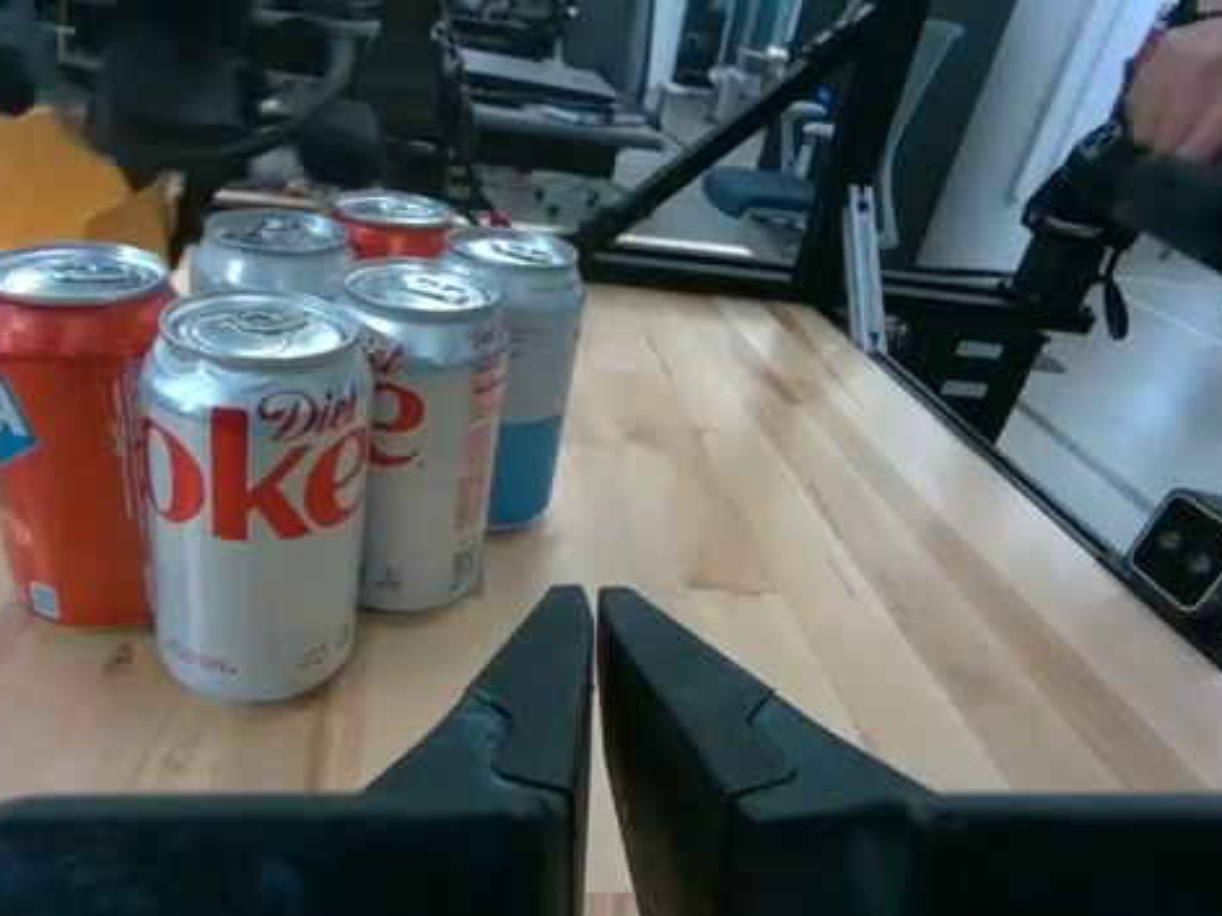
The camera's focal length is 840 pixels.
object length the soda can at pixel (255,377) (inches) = 4.9
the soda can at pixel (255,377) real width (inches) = 2.3
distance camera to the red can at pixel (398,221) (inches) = 13.7
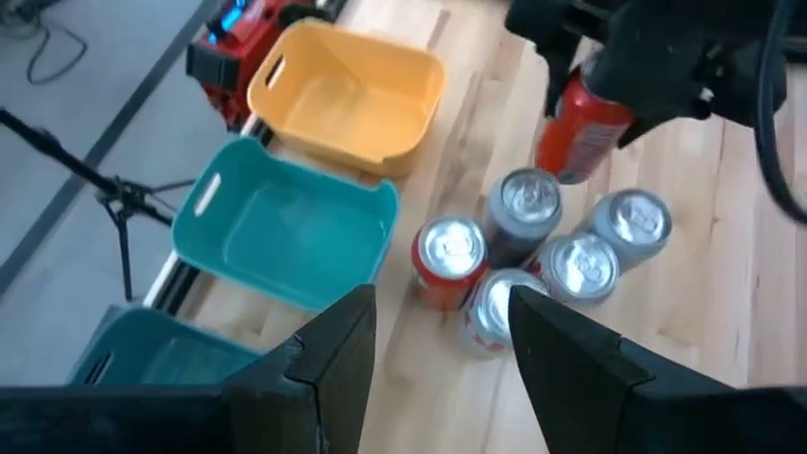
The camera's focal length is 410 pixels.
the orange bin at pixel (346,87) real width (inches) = 8.3
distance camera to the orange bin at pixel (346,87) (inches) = 21.4
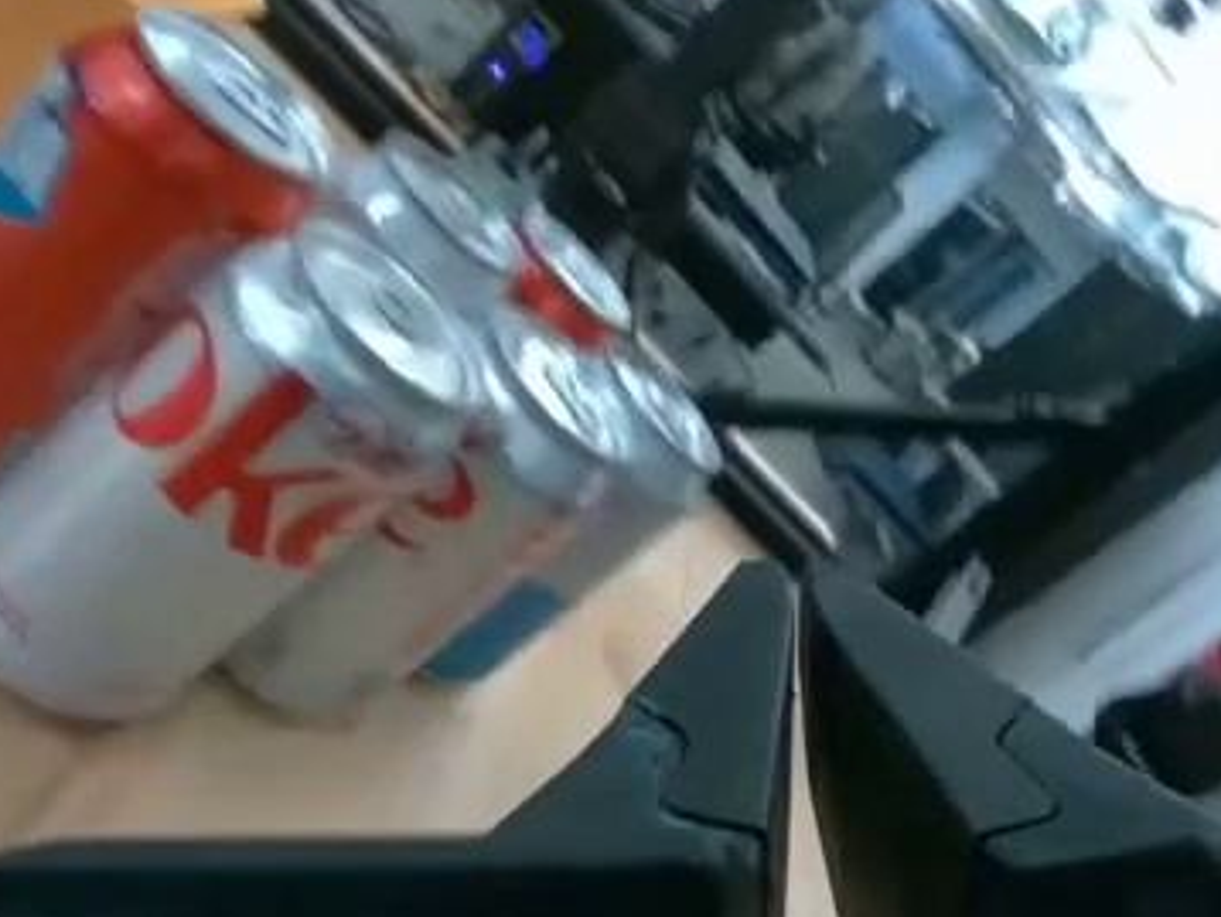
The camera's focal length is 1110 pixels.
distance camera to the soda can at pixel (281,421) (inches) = 8.5
